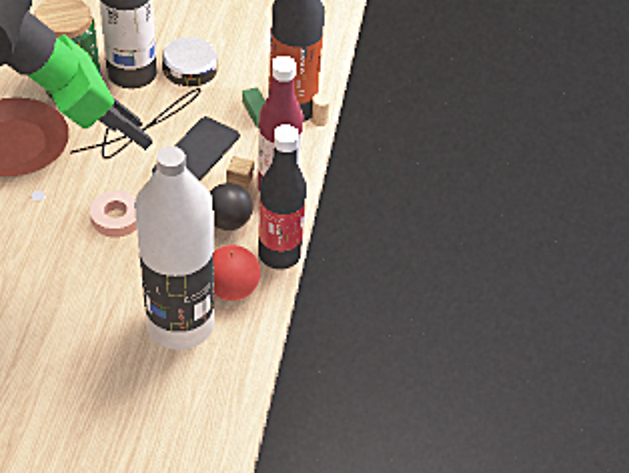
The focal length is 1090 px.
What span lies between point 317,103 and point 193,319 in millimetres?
446

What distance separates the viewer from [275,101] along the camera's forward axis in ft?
4.809

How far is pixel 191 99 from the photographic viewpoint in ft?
5.600

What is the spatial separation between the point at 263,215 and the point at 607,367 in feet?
4.600

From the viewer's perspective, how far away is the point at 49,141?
5.335 ft

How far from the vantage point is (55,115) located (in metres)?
1.650

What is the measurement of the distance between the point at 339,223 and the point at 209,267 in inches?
58.66

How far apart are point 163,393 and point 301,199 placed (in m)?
0.302

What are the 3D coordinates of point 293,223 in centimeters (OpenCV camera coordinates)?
(-2.7, -1.7, 144.2)

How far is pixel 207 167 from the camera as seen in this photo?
161.2cm

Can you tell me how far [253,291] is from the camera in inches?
57.31

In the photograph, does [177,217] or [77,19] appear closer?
[177,217]

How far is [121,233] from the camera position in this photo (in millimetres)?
1524

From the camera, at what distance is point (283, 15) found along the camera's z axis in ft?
5.085

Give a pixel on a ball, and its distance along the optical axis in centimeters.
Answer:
[231, 207], 150.0 centimeters

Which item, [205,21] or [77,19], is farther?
[205,21]

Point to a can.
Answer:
[189,61]

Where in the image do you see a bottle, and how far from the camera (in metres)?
(299,25), 1.550 metres

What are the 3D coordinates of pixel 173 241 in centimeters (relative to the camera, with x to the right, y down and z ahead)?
(-15.9, 0.6, 124.8)
